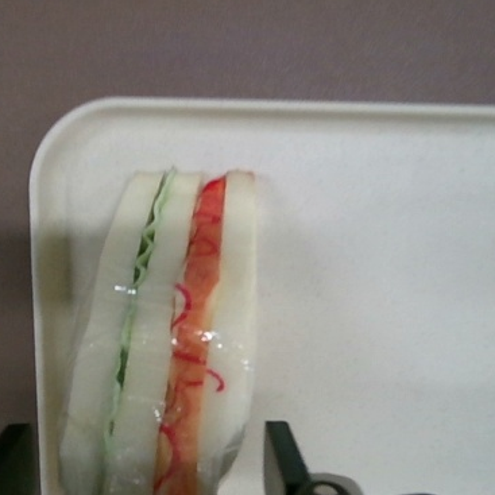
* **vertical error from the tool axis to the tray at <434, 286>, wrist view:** 34 millimetres up
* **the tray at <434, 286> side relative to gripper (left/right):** Right
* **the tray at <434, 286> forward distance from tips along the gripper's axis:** 56 millimetres
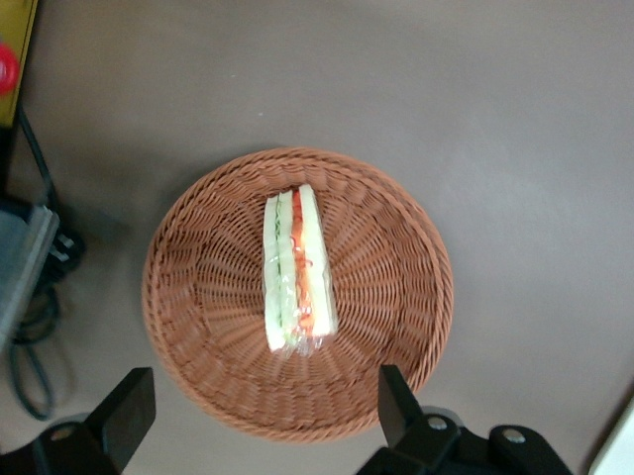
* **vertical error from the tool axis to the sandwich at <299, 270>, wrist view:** 5 millimetres up
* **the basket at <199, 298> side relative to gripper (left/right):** Left
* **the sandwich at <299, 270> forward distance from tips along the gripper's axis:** 149 millimetres
